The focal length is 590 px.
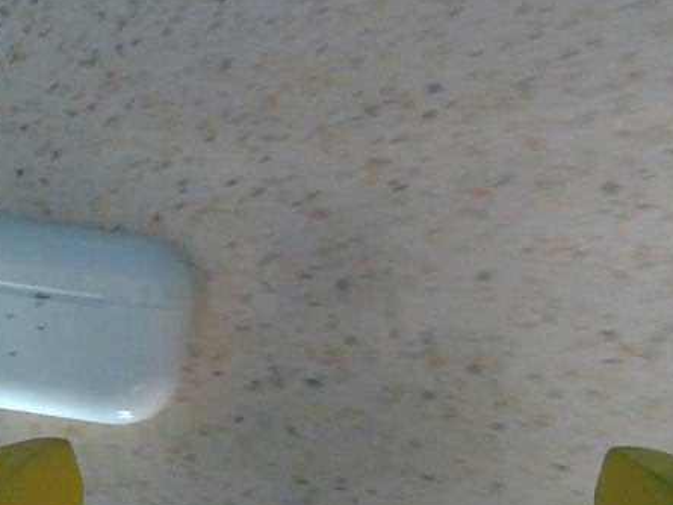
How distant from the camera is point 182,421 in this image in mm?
150

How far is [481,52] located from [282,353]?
3.63 inches

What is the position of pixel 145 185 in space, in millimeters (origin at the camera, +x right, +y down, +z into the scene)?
(-49, -17, 150)

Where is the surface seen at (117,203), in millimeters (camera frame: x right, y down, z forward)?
(-56, -13, 150)

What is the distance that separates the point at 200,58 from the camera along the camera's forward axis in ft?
0.493

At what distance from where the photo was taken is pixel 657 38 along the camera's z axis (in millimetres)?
152

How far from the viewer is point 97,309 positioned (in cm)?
13.0

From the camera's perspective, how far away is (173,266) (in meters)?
0.141

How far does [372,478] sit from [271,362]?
40 mm

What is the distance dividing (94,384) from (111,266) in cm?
2.7

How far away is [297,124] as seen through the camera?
150 mm

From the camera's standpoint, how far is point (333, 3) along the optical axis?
15.1 centimetres

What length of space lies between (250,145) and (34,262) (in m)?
0.058

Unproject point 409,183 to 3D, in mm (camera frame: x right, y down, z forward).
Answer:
(18, -17, 151)

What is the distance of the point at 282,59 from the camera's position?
0.494ft

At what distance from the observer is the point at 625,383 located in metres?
0.151

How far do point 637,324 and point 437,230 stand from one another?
5.7 centimetres
